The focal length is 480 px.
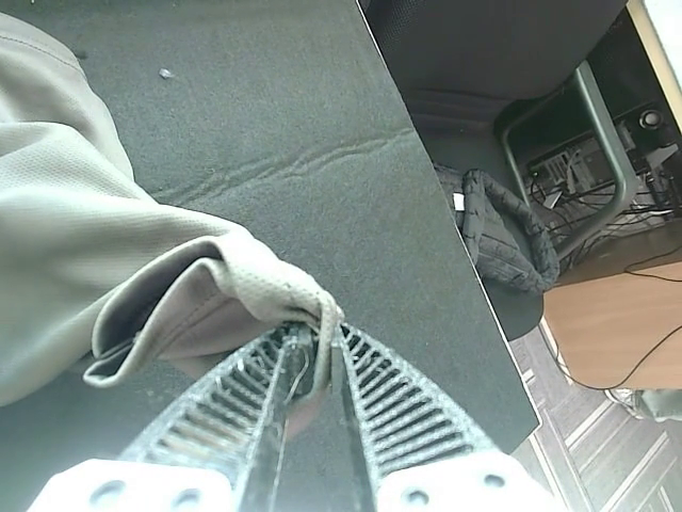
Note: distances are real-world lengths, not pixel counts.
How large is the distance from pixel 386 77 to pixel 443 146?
1.852ft

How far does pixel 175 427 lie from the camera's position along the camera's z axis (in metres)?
0.089

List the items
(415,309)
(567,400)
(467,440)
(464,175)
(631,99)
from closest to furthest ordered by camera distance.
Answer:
(467,440) → (415,309) → (464,175) → (631,99) → (567,400)

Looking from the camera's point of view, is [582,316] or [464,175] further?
[582,316]

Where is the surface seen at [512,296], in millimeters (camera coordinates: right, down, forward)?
(365, 97, 1002)

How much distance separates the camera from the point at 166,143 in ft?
1.131

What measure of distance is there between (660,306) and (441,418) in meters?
1.492

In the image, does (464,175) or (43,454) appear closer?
(43,454)

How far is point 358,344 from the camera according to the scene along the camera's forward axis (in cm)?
12.1

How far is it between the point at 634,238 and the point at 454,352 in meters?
1.361

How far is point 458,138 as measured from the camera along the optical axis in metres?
1.019

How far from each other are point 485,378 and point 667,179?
1.215 m

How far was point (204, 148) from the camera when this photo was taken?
0.357 meters

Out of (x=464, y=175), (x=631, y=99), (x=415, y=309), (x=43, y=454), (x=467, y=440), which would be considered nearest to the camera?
(x=467, y=440)

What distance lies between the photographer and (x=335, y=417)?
14.07 inches

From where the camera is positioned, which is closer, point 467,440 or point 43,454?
point 467,440

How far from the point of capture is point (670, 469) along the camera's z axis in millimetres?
1745

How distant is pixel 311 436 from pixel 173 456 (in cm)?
28.0

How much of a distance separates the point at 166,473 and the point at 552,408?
1687 mm

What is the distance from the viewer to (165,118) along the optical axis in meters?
0.348

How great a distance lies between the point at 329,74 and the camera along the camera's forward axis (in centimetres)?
42.7

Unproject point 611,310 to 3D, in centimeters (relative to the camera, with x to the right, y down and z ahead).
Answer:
(80.9, 18.1, 142.7)

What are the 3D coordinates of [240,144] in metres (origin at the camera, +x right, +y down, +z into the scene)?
(-0.073, -0.080, 0.372)
